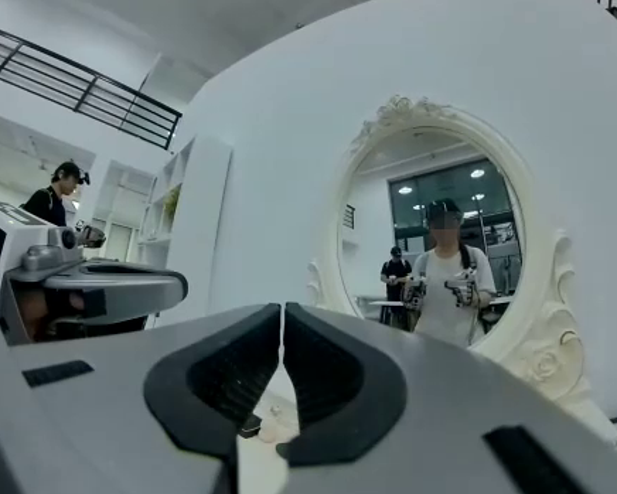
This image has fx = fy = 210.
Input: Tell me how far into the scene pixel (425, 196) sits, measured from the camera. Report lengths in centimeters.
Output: 51.0 cm
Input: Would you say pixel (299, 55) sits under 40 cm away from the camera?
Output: No
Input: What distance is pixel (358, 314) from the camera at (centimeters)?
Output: 56.6 cm
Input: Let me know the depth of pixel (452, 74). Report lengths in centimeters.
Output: 40.9 cm
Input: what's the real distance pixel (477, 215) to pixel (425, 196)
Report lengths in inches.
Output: 5.4 in
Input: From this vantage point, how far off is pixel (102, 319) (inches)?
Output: 4.5 in
